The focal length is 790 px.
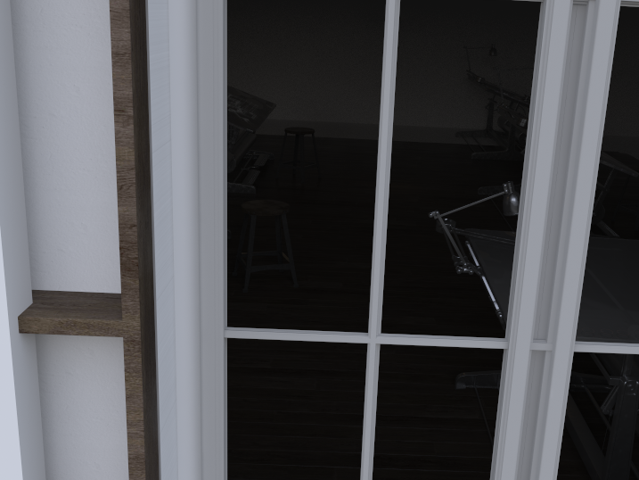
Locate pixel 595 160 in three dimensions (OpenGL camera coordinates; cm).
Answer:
(49, 14, -138)

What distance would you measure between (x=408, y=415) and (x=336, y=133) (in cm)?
812

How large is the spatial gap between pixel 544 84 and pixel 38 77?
0.88 metres

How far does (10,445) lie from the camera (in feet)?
4.68

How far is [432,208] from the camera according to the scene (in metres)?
7.34

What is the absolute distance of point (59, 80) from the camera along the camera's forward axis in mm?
1403

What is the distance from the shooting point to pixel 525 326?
147 cm

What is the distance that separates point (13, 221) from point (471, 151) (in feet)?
31.0

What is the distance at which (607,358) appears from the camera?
3413 mm

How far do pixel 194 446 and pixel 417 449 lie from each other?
1.95m

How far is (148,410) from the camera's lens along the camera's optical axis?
147cm

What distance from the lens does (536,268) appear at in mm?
1439

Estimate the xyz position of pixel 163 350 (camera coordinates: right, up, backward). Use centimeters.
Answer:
(-27, -19, -140)

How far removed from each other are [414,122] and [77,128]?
11.3m

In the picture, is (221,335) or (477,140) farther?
(477,140)

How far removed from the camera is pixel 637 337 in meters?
2.57

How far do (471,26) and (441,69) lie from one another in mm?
782

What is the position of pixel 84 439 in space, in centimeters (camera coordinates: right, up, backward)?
(-47, -40, -160)

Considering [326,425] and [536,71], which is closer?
[536,71]

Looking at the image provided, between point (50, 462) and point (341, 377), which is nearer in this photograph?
point (50, 462)

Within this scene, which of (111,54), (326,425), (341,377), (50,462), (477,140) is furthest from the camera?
(477,140)

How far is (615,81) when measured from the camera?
12.1m

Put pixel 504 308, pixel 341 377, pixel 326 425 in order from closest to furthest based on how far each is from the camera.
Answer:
pixel 504 308 → pixel 326 425 → pixel 341 377
